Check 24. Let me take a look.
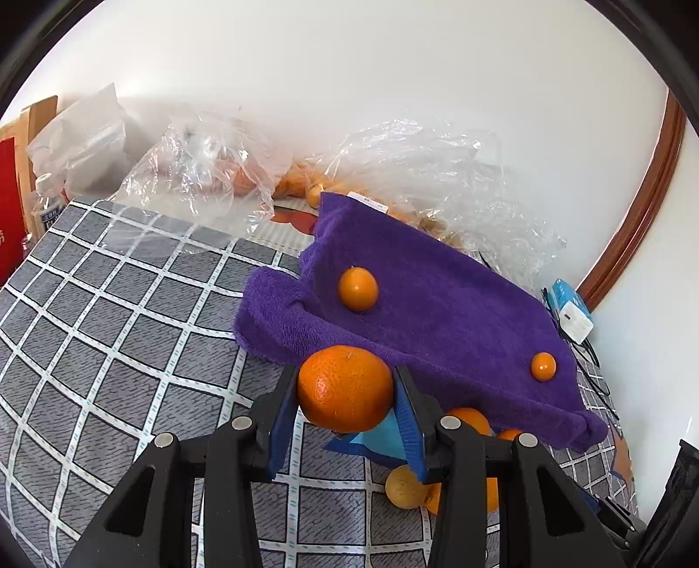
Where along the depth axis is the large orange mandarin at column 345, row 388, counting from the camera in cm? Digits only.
9.9
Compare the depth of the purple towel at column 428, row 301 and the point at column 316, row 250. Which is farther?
purple towel at column 428, row 301
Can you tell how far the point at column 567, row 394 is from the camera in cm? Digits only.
22.4
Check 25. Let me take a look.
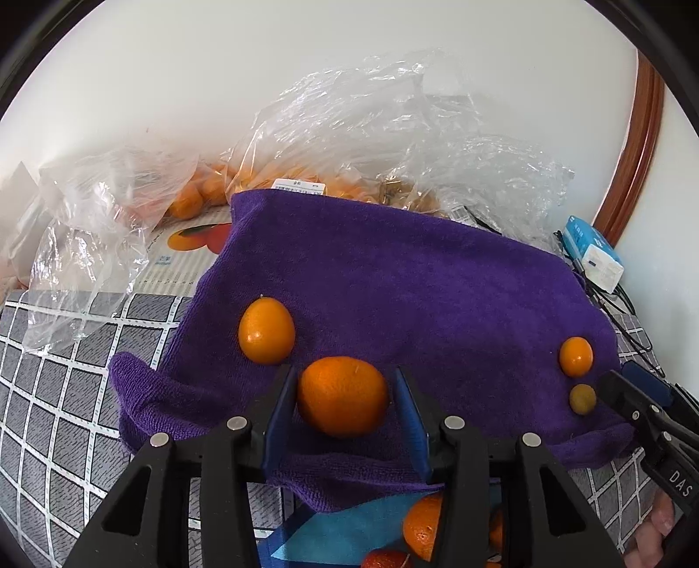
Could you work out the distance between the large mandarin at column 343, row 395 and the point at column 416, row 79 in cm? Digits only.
26.0
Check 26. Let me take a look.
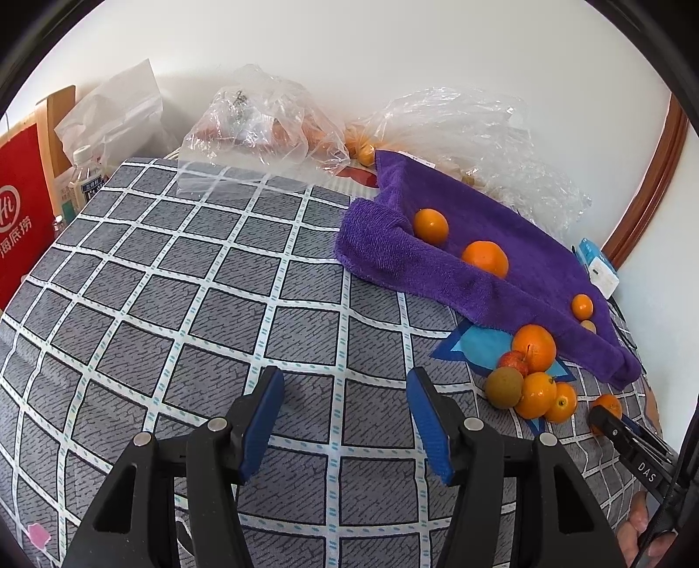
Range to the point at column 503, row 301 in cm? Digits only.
17.4
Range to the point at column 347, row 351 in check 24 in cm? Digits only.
11.1
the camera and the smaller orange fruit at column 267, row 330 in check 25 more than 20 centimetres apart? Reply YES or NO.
NO.
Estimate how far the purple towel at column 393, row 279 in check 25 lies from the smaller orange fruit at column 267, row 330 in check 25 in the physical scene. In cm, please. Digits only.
11.4
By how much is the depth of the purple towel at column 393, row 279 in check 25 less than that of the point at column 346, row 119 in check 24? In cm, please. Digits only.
13.7
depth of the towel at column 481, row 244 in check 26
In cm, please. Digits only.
19.2
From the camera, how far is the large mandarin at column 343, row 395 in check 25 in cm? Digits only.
9.8
